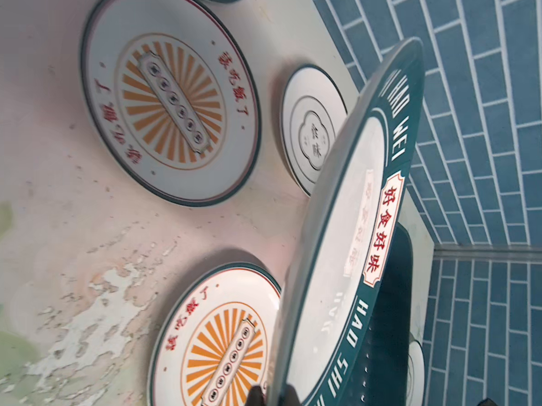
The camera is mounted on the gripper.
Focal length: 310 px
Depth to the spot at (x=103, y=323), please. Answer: About 230 millimetres
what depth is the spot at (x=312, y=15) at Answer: About 476 millimetres
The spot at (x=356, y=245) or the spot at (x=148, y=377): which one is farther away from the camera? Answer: The spot at (x=148, y=377)
